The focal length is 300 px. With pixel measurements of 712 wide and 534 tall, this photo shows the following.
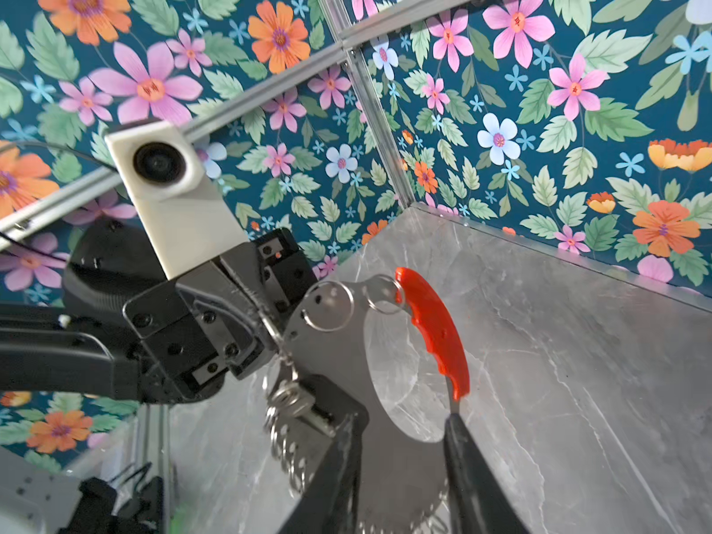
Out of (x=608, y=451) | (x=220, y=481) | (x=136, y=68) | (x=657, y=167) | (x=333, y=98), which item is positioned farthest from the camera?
(x=333, y=98)

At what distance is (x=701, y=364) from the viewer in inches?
11.37

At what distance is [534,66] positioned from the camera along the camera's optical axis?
0.372 metres

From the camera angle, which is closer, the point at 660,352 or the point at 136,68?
the point at 660,352

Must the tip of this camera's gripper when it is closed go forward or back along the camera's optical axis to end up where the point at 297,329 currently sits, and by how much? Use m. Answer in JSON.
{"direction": "forward", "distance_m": 0.042}

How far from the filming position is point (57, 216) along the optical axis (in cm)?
56.2

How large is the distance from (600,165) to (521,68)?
0.171 metres

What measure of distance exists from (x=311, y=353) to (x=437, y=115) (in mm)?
582

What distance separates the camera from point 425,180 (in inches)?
29.63

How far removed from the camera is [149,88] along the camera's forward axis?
576mm

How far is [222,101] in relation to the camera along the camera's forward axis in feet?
2.053

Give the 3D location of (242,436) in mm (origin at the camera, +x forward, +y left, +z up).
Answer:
(549, 185, -268)

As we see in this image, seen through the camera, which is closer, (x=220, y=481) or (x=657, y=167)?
(x=657, y=167)

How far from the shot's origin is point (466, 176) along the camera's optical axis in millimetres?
615

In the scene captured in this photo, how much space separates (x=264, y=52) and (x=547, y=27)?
523 mm

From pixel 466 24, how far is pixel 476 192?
0.290m

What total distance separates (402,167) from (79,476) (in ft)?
3.037

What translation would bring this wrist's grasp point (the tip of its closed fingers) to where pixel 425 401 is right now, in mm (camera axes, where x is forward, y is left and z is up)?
(332, -90, -133)

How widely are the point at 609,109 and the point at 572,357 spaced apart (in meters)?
0.302

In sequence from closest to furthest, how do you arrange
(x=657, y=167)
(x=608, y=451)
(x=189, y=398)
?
(x=189, y=398) < (x=608, y=451) < (x=657, y=167)

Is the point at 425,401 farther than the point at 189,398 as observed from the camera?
Yes

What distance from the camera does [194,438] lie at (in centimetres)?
60.0

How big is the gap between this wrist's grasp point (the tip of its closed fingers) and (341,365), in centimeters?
4.7

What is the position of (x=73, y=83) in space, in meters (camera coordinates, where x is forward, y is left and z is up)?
(0.538, 0.437, 0.271)

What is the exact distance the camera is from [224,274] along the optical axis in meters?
0.177

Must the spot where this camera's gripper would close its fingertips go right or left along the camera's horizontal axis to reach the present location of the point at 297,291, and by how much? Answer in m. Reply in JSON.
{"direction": "left", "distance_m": 0.054}

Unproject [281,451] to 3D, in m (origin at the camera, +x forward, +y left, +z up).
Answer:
(0.078, 0.017, -0.042)
